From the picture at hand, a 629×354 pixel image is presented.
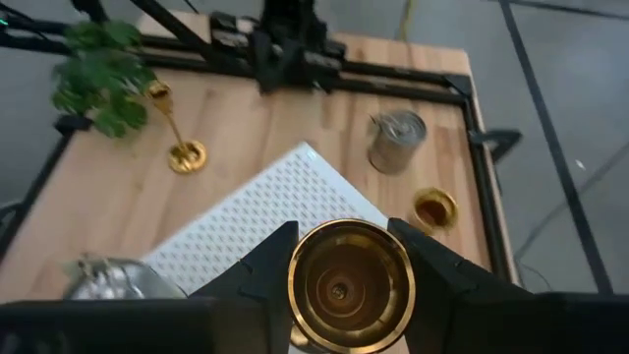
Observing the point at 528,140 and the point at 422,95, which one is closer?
the point at 422,95

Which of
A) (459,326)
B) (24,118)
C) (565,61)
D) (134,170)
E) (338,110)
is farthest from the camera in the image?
(565,61)

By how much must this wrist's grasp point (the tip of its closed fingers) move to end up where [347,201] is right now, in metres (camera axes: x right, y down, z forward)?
(0.033, 0.009, 0.277)

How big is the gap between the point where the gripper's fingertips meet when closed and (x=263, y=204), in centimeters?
27.5

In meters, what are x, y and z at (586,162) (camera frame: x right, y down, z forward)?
(1.518, -0.086, 1.743)

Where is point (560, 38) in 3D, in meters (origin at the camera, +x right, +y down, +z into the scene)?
(1.824, -1.020, 2.310)

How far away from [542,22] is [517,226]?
1.839 metres

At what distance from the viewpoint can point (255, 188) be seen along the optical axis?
1.262 ft

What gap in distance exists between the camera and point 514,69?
2.094m

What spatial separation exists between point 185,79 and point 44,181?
302 mm

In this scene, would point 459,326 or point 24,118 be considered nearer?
point 459,326

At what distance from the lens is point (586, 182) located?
5.504 feet

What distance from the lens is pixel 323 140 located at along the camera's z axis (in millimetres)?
599

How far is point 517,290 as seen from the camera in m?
0.061

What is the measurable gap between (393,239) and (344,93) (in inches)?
23.96

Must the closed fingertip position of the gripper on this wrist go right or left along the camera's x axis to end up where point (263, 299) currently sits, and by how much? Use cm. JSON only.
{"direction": "left", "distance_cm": 2.0}

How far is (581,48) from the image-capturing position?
226.9 centimetres

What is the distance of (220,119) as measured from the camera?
0.602 metres

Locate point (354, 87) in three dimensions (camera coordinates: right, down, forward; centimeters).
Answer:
(8.8, -18.8, 65.7)

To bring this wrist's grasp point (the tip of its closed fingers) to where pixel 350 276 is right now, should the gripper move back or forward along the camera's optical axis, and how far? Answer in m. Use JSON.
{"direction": "back", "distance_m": 0.020}

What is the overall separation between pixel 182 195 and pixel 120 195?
0.098 m

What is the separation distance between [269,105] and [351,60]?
20.9 centimetres

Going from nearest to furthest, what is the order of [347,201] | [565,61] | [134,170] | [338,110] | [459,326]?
1. [459,326]
2. [347,201]
3. [134,170]
4. [338,110]
5. [565,61]

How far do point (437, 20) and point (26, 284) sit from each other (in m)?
2.618

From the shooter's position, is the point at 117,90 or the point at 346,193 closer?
the point at 346,193

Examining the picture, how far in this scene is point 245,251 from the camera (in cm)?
34.7

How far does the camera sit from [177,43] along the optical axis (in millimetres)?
664
